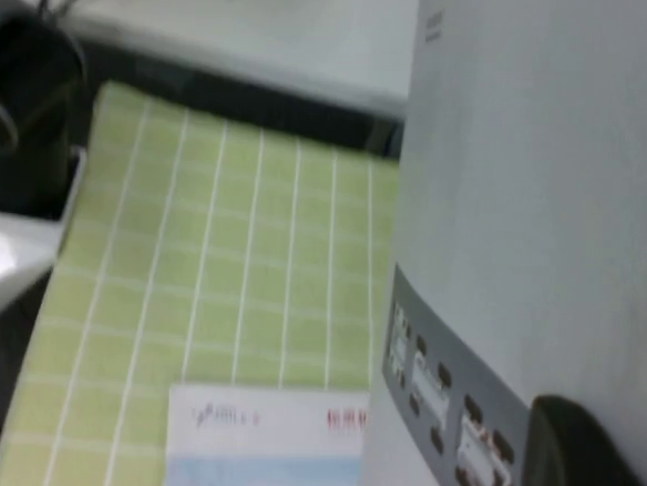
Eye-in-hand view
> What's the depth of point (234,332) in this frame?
around 57.9 cm
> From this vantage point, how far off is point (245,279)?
around 61.2 cm
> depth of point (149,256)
around 59.4 cm
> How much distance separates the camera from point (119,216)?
around 60.8 cm
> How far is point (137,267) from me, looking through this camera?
around 58.6 cm
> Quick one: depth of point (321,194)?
around 69.6 cm
